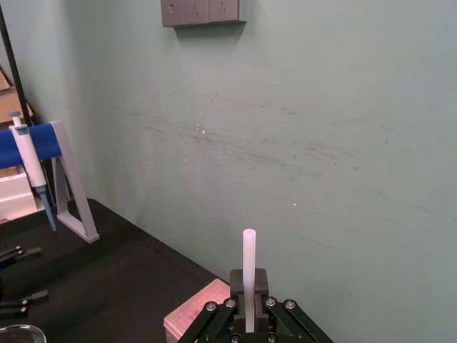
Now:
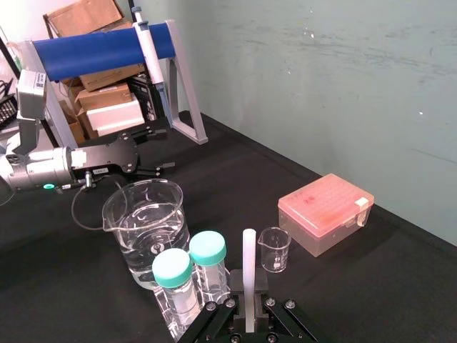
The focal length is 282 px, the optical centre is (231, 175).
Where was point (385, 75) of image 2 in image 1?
[264, 171]
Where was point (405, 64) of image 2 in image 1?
[278, 165]
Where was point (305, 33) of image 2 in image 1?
[198, 129]
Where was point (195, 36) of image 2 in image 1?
[94, 116]
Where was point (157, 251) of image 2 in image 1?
out of view
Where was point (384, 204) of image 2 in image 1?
[278, 282]
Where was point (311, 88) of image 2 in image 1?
[206, 175]
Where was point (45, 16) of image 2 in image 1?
out of view
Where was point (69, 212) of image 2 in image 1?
out of view
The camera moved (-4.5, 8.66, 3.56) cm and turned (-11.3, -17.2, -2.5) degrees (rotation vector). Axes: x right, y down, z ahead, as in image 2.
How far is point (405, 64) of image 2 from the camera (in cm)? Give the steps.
In image 1: (278, 165)
Lens distortion: small
Without the rotation = (278, 165) rotated by (11.3, 17.2, 2.5) degrees = (377, 108)
Parallax in y = 108 - 64 = 44 px
Pixels from centre = 108 - 175 = -67 px
Depth = (focal length * move down - pixels from centre * move ahead) / parallax = (282 * 8.66 - (-67) * 3.56) / 44 = (2442.12 - (-238.52)) / 44 = 2680.64 / 44 = 60.9 cm
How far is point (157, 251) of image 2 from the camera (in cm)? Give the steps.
In image 1: out of view, so can't triangulate
Depth ~ 32.5 cm
